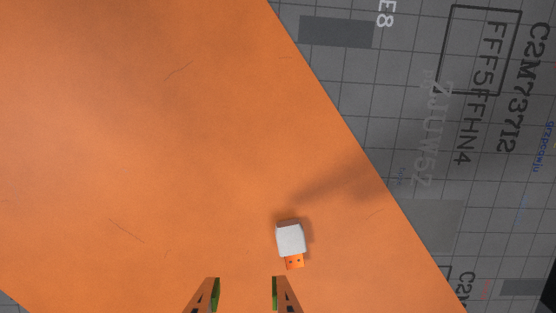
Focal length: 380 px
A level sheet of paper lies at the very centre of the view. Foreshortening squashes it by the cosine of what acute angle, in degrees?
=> 21
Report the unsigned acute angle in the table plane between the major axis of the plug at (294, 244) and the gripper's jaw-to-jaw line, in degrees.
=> 81
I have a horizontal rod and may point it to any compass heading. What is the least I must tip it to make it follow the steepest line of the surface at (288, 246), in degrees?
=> 0
